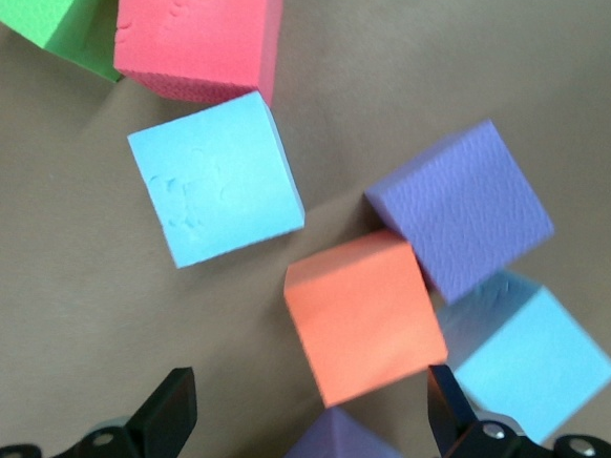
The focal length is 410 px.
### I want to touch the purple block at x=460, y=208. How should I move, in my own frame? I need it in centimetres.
Right: 6.6cm, then up: 6.5cm, then forward: 2.7cm.

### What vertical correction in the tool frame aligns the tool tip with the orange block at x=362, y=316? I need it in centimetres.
Up: 1.5cm.

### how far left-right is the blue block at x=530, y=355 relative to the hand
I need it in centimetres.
Right: 10.4cm.

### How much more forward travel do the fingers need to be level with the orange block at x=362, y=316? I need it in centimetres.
2.5cm.

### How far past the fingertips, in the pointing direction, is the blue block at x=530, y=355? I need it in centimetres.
2.9cm.

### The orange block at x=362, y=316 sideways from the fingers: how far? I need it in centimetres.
Right: 2.2cm.

